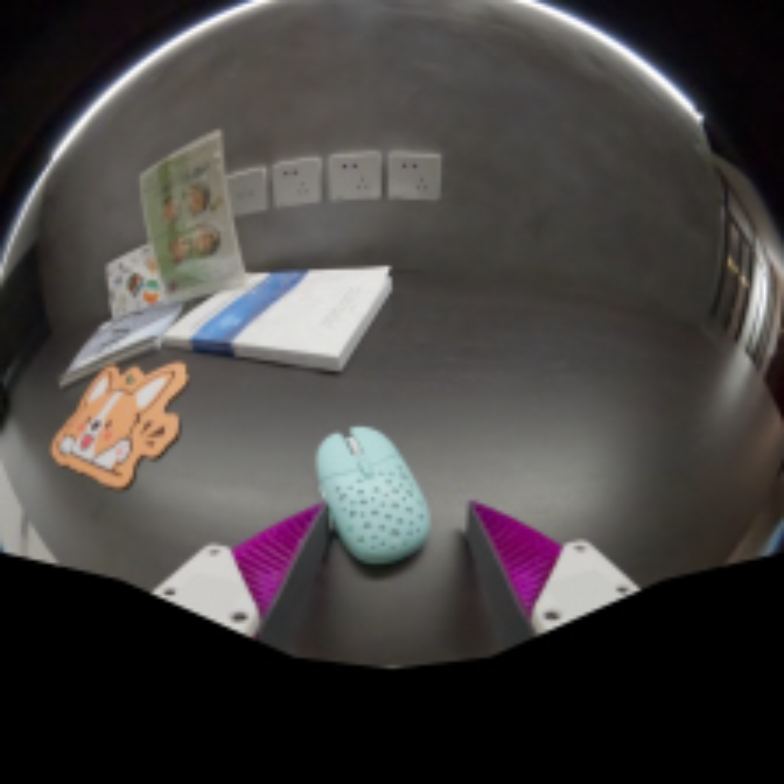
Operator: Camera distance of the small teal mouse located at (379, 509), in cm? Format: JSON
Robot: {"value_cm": 15.6}
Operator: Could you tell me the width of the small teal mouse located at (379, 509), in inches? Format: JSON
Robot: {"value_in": 1.9}
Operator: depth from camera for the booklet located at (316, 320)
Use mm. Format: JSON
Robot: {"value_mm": 358}
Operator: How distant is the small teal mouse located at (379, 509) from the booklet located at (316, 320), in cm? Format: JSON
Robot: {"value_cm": 26.5}
